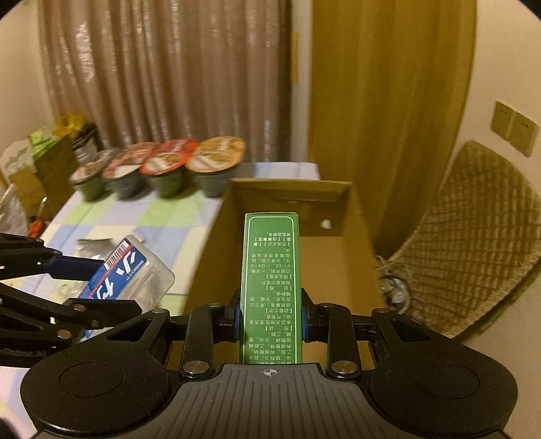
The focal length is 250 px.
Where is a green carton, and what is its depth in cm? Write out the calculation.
Position in the image: (271, 286)
Edge pixels: (240, 288), (300, 288)
Size in pixels = 300 − 240 = 60 px
Actual size ≈ 2.7 cm
Depth = focal length × actual size ÷ size in pixels = 250 × 2.7 ÷ 60 = 11.2 cm
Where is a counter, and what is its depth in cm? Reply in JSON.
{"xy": [169, 215], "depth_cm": 56.5}
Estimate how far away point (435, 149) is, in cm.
66.0
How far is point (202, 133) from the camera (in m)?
1.534
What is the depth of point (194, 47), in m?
1.139
